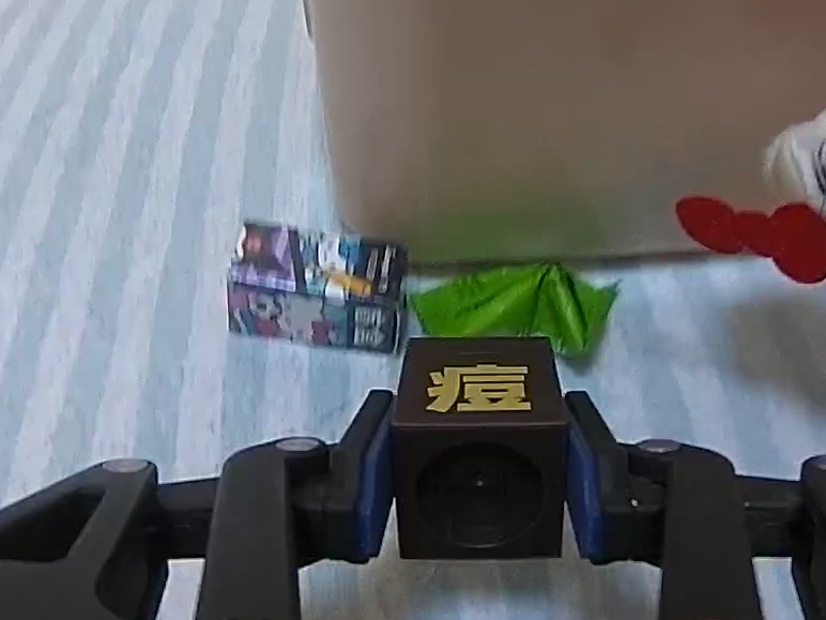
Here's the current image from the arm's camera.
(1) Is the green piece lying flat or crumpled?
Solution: It's crumpled, with visible creases.
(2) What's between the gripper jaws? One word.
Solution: Cube
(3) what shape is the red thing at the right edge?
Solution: rounded lobes, like a bow
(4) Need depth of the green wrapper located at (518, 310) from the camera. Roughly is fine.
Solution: around 235 mm
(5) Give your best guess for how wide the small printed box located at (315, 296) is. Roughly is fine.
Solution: around 33 mm
